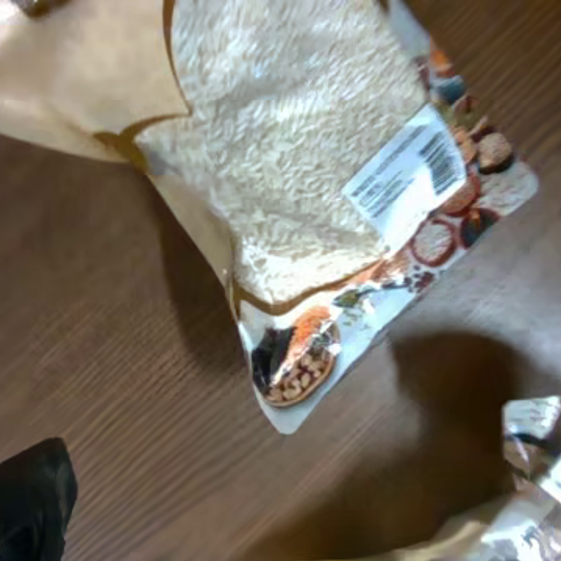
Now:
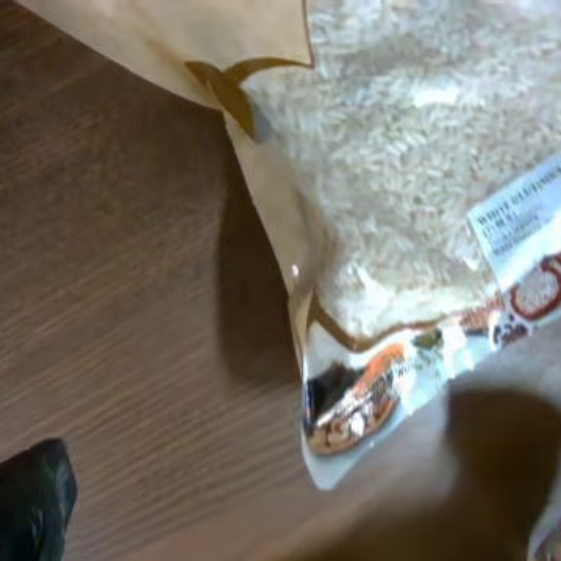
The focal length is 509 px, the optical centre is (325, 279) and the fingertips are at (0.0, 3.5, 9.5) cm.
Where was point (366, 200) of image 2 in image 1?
[253, 199]
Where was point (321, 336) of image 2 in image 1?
[249, 311]
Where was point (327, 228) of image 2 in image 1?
[228, 227]
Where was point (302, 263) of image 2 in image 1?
[225, 261]
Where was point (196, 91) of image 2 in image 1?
[106, 153]
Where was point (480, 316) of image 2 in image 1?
[388, 271]
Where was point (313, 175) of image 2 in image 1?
[207, 191]
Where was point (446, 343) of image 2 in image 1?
[365, 299]
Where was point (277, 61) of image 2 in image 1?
[161, 117]
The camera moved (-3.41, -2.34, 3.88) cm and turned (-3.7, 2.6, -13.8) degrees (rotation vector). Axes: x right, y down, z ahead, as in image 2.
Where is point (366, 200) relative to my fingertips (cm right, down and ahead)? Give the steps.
In image 1: (253, 199)
Lens distortion: small
Without the rotation = (253, 199) rotated by (3.7, -2.6, 13.8) degrees = (254, 147)
Disparity in x = 254 - 366 = -112 px
Pixels from centre = 254 - 325 = -71 px
Depth = (focal length * move right - pixels from centre * move ahead) / disparity = (509 * (-3.41) - (-71) * 3.88) / (-112) = (-1735.69 - (-275.48)) / (-112) = -1460.21 / (-112) = 13.0 cm
Right of the camera = (x - centre x) * depth / focal length = (366 - 325) * 13.0 / 509 = 1.0 cm
Down from the camera = (y - centre y) * depth / focal length = (200 - 279) * 13.0 / 509 = -2.0 cm
From the fingertips = (right, down, depth) - fingertips = (1.0, -2.0, 13.0) - (0.0, 3.5, 9.5) = (1.0, -5.5, 3.5) cm
Between the fingers? no
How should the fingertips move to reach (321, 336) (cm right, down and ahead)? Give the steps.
In image 1: (249, 311)
Lens distortion: small
Without the rotation = (249, 311) rotated by (3.7, -2.6, 13.8) degrees = (224, 257)
Disparity in x = 224 - 321 = -97 px
Pixels from centre = 224 - 325 = -101 px
Depth = (focal length * move right - pixels from centre * move ahead) / disparity = (509 * (-3.41) - (-101) * 3.88) / (-97) = (-1735.69 - (-391.88)) / (-97) = -1343.81 / (-97) = 13.9 cm
Right of the camera = (x - centre x) * depth / focal length = (321 - 325) * 13.9 / 509 = -0.1 cm
Down from the camera = (y - centre y) * depth / focal length = (336 - 279) * 13.9 / 509 = 1.6 cm
From the fingertips = (right, down, depth) - fingertips = (-0.1, 1.6, 13.9) - (0.0, 3.5, 9.5) = (-0.1, -1.9, 4.4) cm
Between the fingers? no
